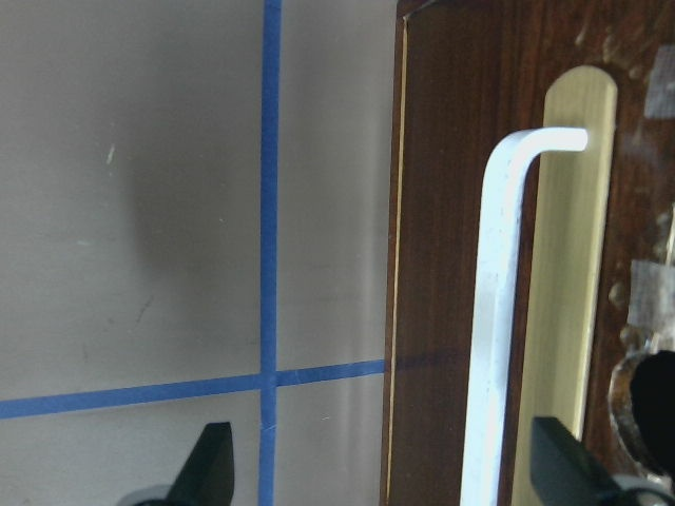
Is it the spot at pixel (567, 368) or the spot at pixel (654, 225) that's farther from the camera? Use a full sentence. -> Given the spot at pixel (567, 368) and the spot at pixel (654, 225), the farther one from the lens is the spot at pixel (567, 368).
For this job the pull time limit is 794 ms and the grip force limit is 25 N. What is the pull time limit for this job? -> The pull time limit is 794 ms.
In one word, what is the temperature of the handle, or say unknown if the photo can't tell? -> Unknown
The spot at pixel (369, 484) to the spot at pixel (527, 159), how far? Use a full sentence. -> distance from the spot at pixel (369, 484) to the spot at pixel (527, 159) is roughly 27.0 cm
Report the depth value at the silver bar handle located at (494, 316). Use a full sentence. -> The distance between the lens and the silver bar handle located at (494, 316) is 16.4 cm.
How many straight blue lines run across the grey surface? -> There are two blue lines.
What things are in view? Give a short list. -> Handle, gold-coloured plate, dark brown panel, grey surface with blue lines, black gripper fingers
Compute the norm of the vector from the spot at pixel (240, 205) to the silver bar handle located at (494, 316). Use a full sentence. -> distance from the spot at pixel (240, 205) to the silver bar handle located at (494, 316) is roughly 16.9 cm
